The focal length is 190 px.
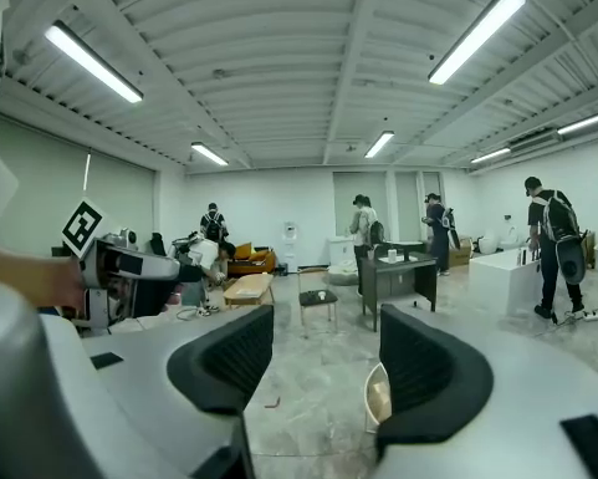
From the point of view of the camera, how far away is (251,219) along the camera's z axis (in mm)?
5005

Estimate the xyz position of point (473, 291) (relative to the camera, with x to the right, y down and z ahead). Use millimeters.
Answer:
(2396, 828, 1965)

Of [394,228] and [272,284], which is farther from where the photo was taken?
[394,228]

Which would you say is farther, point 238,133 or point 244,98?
point 238,133

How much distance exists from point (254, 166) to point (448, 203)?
5.76m

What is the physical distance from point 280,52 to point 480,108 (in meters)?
3.19

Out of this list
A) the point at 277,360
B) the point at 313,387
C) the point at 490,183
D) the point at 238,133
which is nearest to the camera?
the point at 313,387

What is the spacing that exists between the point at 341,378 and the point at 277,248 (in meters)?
3.89

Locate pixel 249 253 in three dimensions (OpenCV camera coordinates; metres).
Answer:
(-1.268, 0.357, 4.800)

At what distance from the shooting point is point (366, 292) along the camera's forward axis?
219.7 centimetres

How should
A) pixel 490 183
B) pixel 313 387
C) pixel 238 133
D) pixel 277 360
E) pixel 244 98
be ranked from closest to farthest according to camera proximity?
1. pixel 313 387
2. pixel 277 360
3. pixel 244 98
4. pixel 238 133
5. pixel 490 183

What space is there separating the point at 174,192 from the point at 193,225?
1.05 meters

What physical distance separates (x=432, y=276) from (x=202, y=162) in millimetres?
5686

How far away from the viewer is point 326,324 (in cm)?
226.5

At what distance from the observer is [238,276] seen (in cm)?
449.9

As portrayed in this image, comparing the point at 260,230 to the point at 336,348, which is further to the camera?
the point at 260,230

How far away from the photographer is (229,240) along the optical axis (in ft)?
16.57

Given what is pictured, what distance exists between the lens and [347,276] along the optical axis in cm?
357.4

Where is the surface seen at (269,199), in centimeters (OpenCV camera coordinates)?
(-81.6, -105.7, 496.4)

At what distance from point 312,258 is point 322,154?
9.019 feet

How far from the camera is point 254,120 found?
272.4 centimetres

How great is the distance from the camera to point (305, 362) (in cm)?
161.3

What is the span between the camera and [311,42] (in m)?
1.21
